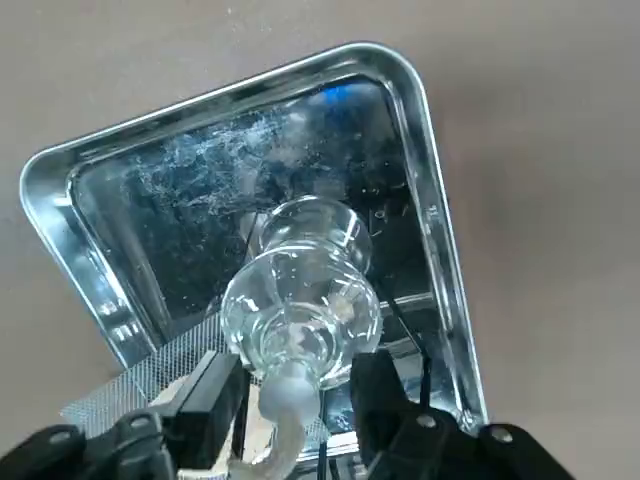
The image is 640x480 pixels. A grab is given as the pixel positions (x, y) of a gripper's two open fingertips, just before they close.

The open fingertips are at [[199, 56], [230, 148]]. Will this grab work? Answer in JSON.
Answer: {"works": true}

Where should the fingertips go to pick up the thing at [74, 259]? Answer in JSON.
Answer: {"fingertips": [[423, 306], [494, 330]]}

